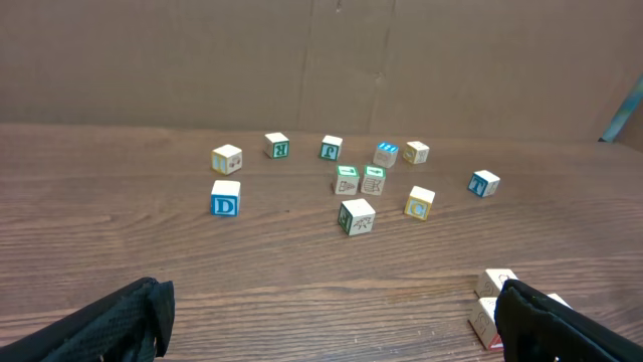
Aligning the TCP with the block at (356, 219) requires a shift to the right.
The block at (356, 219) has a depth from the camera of 37 cm.
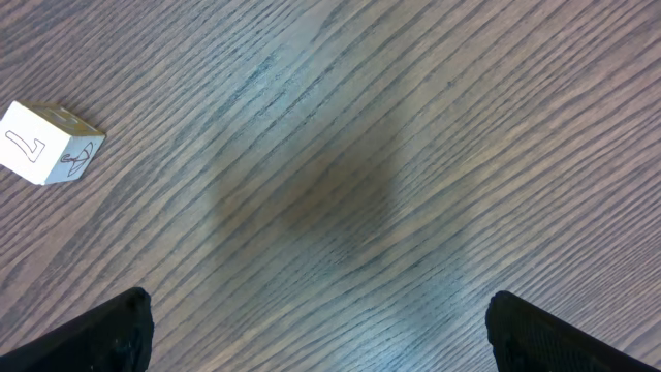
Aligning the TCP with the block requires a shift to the left.
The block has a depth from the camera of 16 cm.
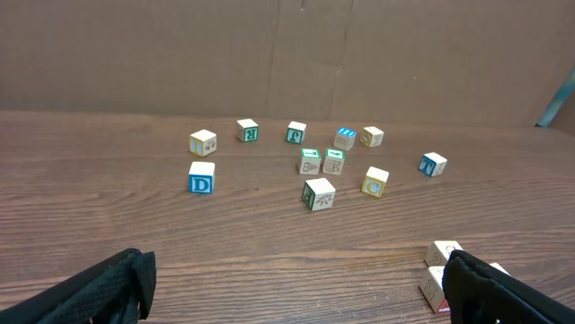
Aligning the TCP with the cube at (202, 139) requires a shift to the left.
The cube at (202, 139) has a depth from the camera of 45 cm.
